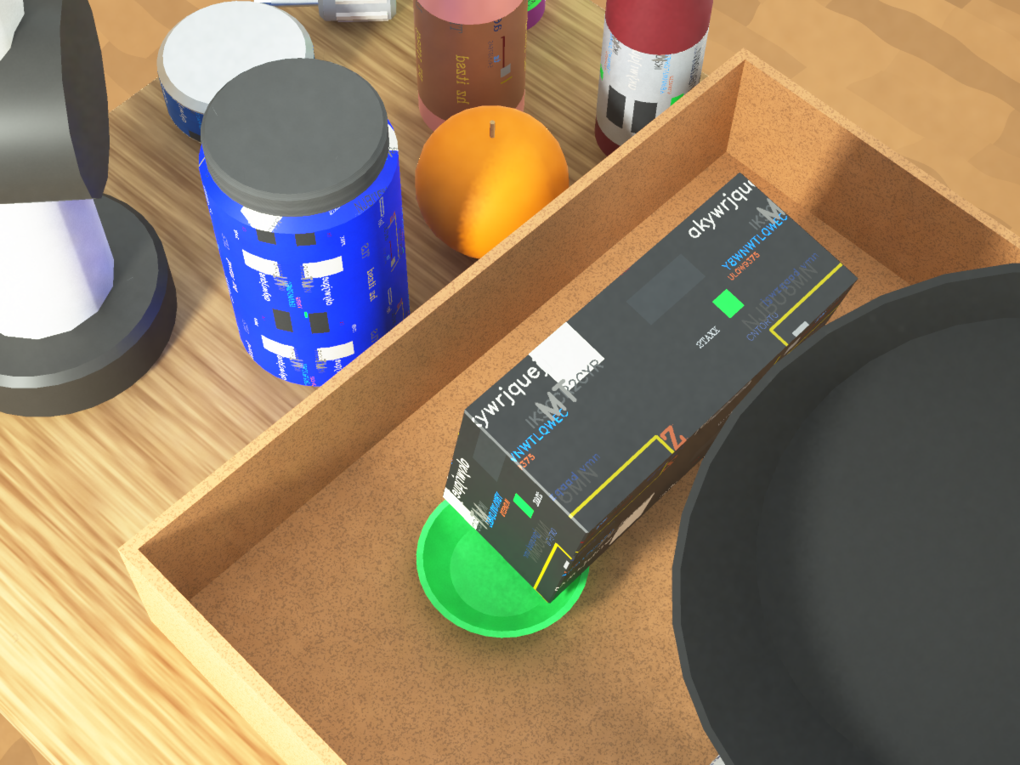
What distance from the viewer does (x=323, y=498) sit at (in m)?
0.731

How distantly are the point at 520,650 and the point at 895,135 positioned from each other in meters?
1.493

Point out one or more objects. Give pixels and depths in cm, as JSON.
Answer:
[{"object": "jar", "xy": [306, 214], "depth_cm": 65.0}]

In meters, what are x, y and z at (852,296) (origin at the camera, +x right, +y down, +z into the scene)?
(0.177, -0.045, 0.797)

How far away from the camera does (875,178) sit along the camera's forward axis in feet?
2.520

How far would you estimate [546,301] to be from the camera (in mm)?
792

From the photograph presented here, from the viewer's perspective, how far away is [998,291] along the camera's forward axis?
50.8 cm

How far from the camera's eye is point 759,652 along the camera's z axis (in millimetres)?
578

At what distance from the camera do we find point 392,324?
0.750m

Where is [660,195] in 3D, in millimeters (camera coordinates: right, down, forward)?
(79, -99, 816)

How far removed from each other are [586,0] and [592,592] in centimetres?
38.0

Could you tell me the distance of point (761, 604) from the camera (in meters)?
0.581

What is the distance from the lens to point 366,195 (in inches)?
26.06

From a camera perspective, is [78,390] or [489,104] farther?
[489,104]

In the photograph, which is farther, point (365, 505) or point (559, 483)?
point (365, 505)

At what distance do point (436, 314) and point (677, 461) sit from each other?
134mm

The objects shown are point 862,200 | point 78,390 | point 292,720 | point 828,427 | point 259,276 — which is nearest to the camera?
point 828,427

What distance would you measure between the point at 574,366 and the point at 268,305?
162 mm
